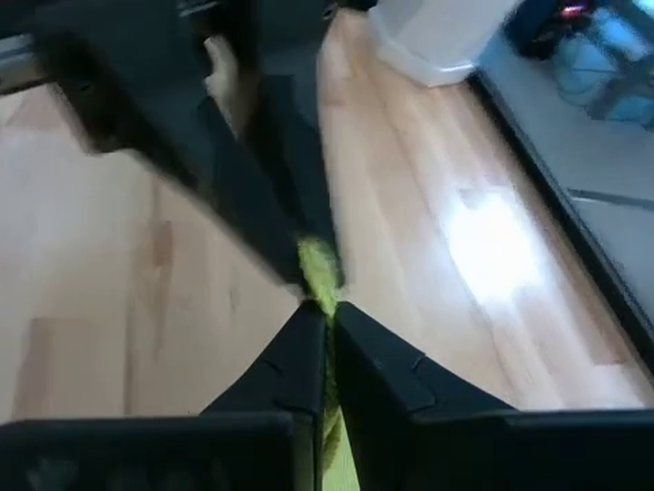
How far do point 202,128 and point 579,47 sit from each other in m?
3.96

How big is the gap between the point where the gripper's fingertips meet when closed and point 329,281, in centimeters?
1.1

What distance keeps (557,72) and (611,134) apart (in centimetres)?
64.8

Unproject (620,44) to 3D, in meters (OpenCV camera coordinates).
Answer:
(1.965, -1.350, 3.103)

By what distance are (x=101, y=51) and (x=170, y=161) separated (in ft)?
0.09

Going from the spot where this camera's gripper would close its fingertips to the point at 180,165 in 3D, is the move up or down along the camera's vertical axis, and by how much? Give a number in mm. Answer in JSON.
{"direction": "up", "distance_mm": 38}

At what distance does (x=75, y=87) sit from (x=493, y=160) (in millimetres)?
419

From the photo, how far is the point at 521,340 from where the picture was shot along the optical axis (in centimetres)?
31.7

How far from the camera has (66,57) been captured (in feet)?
0.28

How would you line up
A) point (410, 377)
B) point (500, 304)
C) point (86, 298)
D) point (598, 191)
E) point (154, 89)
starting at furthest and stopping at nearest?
point (598, 191) > point (500, 304) > point (86, 298) > point (154, 89) > point (410, 377)

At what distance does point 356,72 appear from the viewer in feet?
1.48

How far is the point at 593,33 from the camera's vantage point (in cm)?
326.3

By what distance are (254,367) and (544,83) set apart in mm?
3517

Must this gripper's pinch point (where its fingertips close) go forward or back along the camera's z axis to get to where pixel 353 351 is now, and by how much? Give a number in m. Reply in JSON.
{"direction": "back", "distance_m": 0.024}

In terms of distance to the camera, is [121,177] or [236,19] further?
[121,177]

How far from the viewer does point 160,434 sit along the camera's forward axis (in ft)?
0.11

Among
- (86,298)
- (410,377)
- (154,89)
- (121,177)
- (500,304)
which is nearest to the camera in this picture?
(410,377)

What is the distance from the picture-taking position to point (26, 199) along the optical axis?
0.23 meters

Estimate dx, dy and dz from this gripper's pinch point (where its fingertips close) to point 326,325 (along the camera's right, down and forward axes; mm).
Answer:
(-3, -2, -18)

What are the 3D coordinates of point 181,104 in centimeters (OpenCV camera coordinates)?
(-3.2, -3.1, 9.7)

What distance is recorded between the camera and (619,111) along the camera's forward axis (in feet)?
10.30

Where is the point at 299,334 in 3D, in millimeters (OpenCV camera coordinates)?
(-5, 17, 83)

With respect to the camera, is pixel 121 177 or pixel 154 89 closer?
pixel 154 89

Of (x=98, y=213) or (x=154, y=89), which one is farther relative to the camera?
(x=98, y=213)

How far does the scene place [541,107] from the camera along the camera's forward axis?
281.9 centimetres

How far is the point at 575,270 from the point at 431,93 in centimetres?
22.9

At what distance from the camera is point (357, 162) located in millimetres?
365
